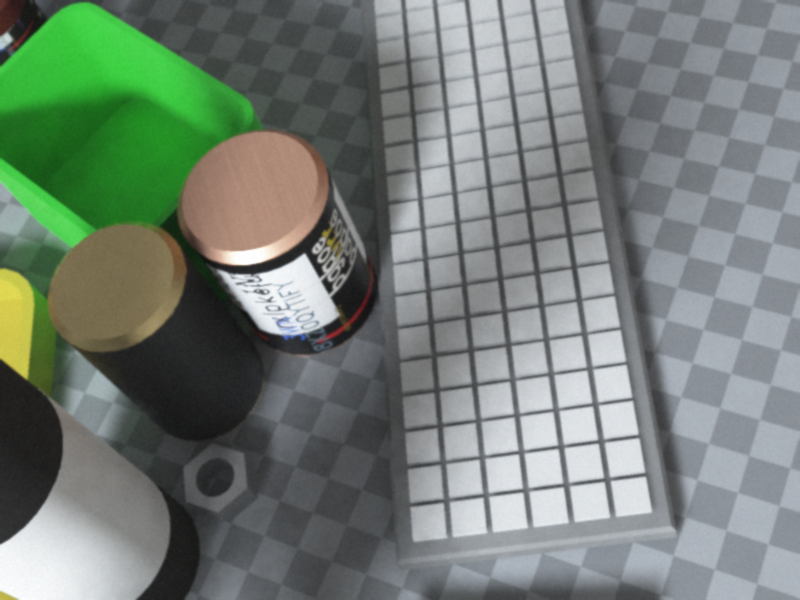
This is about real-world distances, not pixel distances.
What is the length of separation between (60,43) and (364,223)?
0.664 feet

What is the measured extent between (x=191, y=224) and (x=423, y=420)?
0.147 m

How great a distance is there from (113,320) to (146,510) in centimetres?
8.8

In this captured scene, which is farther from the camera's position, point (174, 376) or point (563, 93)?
point (563, 93)

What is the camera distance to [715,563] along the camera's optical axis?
0.530 m

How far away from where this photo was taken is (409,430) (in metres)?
0.576

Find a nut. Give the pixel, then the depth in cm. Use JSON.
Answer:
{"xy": [206, 471], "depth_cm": 59.4}

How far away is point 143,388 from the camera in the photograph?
1.792 feet

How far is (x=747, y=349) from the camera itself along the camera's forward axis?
573 millimetres

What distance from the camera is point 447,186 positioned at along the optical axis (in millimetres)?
633

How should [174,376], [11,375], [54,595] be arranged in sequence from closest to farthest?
1. [11,375]
2. [54,595]
3. [174,376]

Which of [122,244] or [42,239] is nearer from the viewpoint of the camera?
[122,244]

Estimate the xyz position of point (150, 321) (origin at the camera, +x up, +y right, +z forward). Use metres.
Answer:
(-0.009, -0.109, 0.508)

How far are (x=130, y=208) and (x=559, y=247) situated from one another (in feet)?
0.848

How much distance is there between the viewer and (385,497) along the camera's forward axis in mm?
578

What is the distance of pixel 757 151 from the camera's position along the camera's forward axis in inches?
24.50

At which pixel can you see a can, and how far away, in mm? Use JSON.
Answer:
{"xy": [156, 330], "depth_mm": 510}

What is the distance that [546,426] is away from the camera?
55.9 centimetres

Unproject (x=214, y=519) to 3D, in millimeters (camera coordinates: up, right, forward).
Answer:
(-111, -94, 591)
